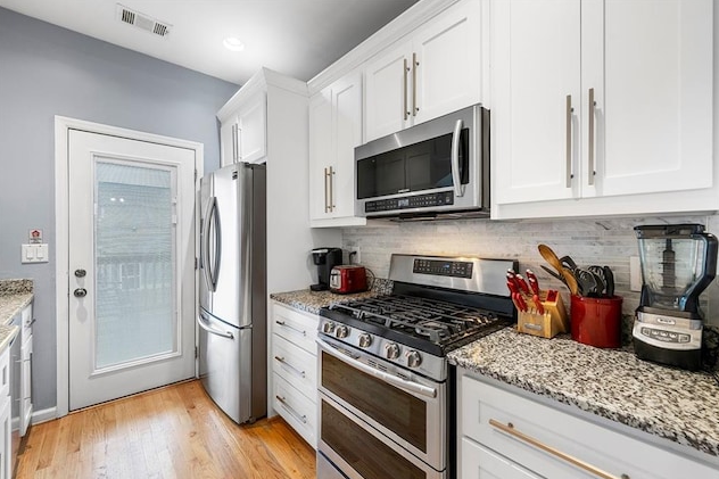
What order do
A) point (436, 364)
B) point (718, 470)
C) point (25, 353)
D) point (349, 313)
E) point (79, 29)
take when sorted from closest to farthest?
1. point (718, 470)
2. point (436, 364)
3. point (349, 313)
4. point (25, 353)
5. point (79, 29)

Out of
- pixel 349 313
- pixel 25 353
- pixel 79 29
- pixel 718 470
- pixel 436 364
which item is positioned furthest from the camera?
pixel 79 29

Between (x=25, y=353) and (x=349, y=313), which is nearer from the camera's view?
(x=349, y=313)

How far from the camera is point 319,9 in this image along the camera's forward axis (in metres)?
2.12

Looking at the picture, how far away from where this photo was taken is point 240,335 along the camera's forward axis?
86.0 inches

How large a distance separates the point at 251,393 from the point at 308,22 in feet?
8.45

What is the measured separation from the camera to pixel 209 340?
8.28ft

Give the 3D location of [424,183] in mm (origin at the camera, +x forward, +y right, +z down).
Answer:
(1565, 314, -268)

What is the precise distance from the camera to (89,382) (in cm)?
245

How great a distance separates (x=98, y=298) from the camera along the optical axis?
250 centimetres

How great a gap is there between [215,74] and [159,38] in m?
0.55

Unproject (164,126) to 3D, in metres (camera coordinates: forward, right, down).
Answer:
(2.74, -1.65, -0.95)

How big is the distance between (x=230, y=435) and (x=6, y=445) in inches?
41.7

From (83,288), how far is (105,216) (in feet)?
1.84

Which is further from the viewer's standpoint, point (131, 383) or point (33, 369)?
point (131, 383)

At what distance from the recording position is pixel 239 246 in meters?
2.18

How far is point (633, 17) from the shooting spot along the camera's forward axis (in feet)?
3.31

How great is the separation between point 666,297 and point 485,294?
2.29 ft

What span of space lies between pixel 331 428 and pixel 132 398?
194cm

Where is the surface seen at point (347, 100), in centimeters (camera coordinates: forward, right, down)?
(208, -8, -89)

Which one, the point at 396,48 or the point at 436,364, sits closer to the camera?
the point at 436,364

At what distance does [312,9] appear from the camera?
83.5 inches

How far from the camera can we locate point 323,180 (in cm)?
232
